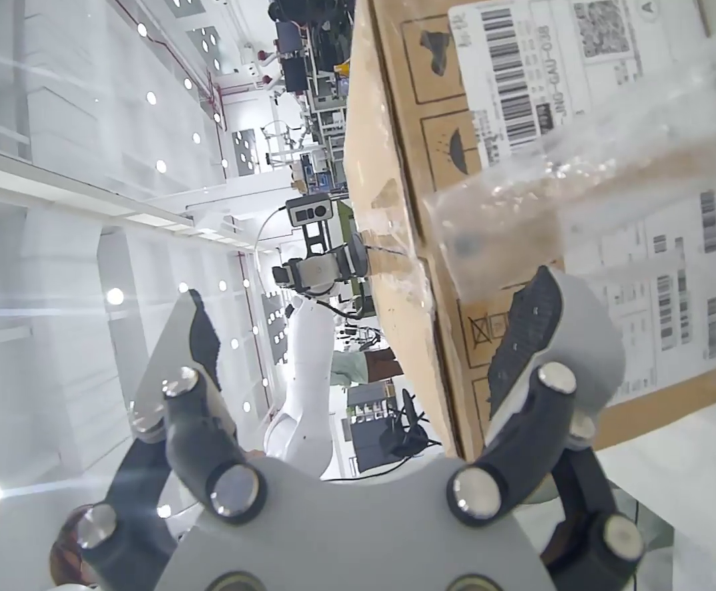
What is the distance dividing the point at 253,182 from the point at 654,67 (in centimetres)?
628.9

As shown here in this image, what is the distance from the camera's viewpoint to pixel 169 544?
0.066 m

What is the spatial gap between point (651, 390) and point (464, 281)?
12.6 cm

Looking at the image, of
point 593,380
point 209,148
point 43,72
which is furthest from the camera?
point 209,148

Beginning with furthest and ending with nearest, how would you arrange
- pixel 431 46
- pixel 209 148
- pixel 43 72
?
1. pixel 209 148
2. pixel 43 72
3. pixel 431 46

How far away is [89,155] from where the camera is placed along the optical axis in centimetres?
408.6

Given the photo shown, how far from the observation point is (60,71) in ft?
11.843

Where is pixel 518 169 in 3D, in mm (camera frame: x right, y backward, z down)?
(65, -122, -51)

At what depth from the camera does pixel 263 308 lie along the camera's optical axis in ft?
24.169

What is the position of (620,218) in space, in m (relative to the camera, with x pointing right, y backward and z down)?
(0.116, -0.130, -0.034)

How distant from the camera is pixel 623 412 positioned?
0.520ft

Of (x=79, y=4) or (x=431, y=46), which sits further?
(x=79, y=4)

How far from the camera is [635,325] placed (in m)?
0.146

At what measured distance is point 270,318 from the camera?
736.7 centimetres

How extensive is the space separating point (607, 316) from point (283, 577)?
89 mm

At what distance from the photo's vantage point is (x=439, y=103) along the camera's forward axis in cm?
12.0

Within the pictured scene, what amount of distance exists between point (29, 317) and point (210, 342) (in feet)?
17.016

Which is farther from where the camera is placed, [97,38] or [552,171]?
[97,38]

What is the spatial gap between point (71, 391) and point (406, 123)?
17.784 feet

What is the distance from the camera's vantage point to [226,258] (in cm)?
716.1

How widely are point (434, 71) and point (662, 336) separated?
0.553ft

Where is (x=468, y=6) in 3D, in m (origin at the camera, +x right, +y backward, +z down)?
(0.044, -0.114, -0.117)

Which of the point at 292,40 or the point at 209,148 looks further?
the point at 209,148
